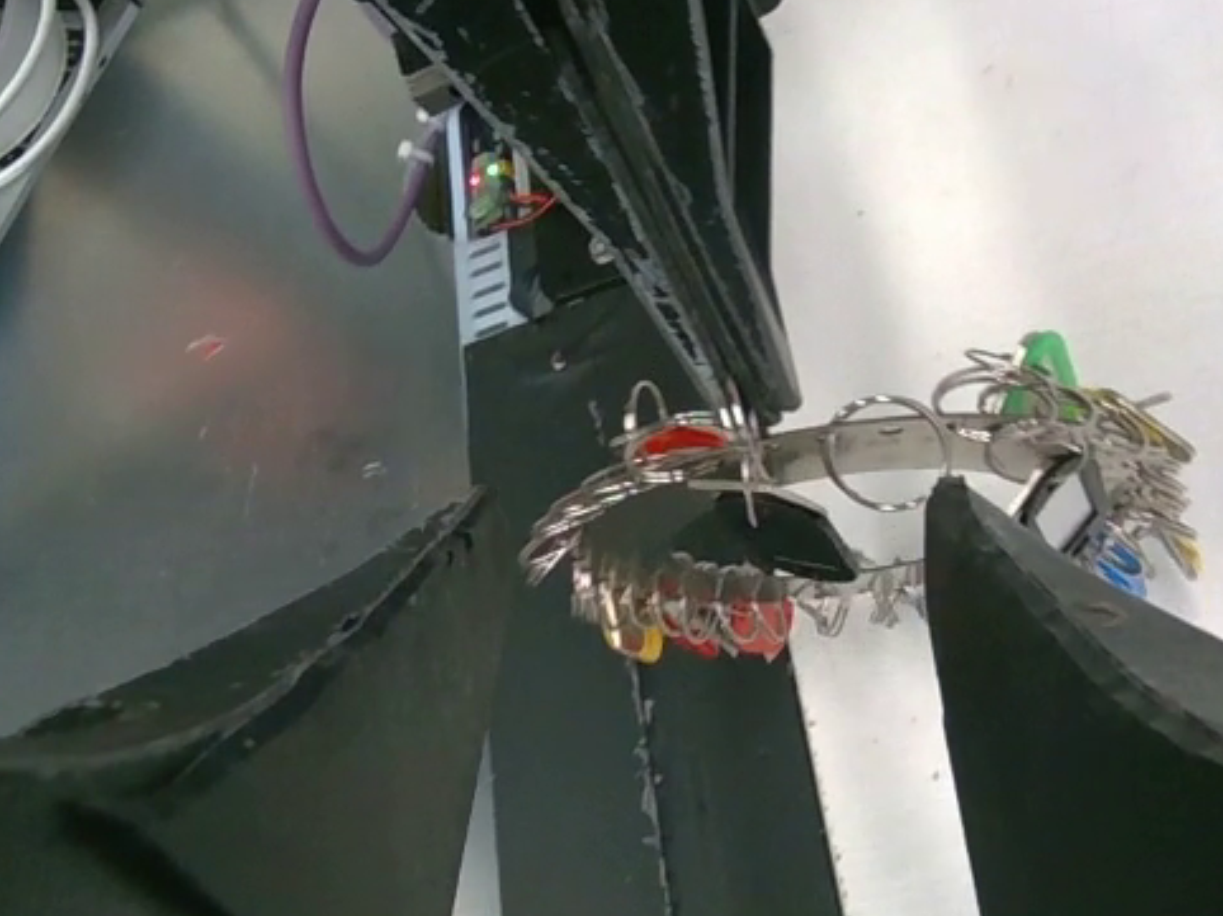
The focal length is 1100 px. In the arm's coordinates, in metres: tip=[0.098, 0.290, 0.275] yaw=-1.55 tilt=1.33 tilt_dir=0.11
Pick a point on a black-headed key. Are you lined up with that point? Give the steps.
Black-headed key: at (765, 534)
Spot straight below the gripper: (983, 730)
Error right in the image ≈ -0.013 m
Error up in the image ≈ 0.014 m
Image right, in the arm's axes = (cos(yaw), sin(yaw)) = (cos(-1.55), sin(-1.55)) = (0.021, -1.000)
Image up, in the arm's axes = (-sin(yaw), cos(yaw)) = (1.000, 0.021)
Move = error right * image right + error up * image up = -0.013 * (0.021, -1.000) + 0.014 * (1.000, 0.021) = (0.014, 0.013) m
Goal = tip + move = (0.098, 0.290) + (0.014, 0.013) = (0.112, 0.303) m
Length of the move = sqrt(0.014^2 + 0.013^2) = 0.019 m
Lined up (within 0.02 m)? 0.019 < 0.02, so yes
